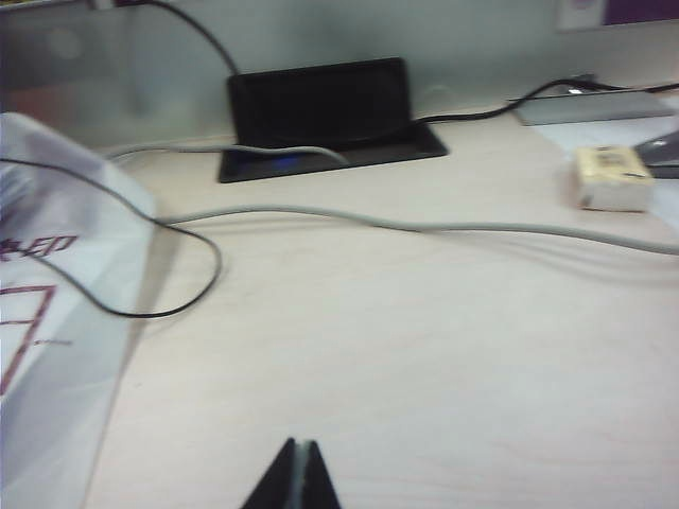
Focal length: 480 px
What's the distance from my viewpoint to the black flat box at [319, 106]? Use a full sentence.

The estimated depth of the black flat box at [319, 106] from the camera is 60.3 cm.

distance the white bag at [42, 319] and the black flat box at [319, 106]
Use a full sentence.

The direct distance between the white bag at [42, 319] and the black flat box at [319, 106] works out to 40.2 cm.

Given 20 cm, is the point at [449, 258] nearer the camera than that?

Nope.

